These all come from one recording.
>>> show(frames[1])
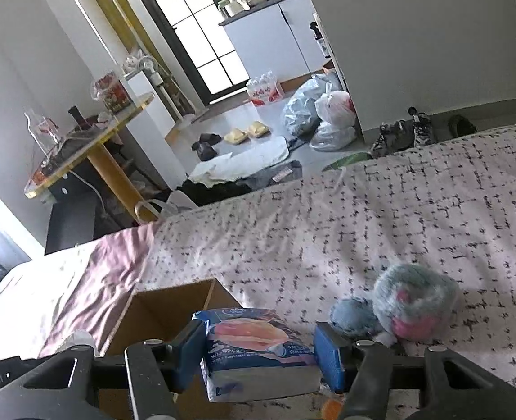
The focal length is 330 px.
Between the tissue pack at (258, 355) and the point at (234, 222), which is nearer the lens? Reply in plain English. The closer one is the tissue pack at (258, 355).
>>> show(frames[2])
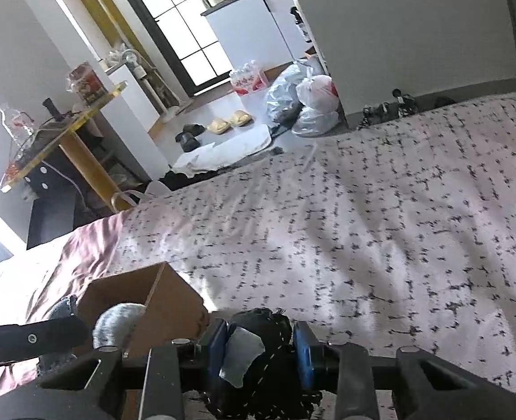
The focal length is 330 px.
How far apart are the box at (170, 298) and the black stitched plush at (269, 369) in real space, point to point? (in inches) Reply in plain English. I get 9.7 inches.
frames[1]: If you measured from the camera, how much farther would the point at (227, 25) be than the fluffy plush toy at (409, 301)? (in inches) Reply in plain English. 80.7 inches.
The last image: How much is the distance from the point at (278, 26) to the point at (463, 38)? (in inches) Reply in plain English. Looks like 58.9 inches.
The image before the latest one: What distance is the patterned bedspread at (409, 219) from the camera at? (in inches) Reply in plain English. It's roughly 17.8 inches from the lens.
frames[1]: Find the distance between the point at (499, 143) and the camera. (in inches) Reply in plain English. Roughly 18.0 inches.
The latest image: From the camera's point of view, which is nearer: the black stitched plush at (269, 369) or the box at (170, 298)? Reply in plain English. It looks like the black stitched plush is nearer.
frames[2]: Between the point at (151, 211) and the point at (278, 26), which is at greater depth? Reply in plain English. The point at (278, 26), by depth.
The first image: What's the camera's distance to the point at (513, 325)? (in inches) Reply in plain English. I'd estimate 10.1 inches.
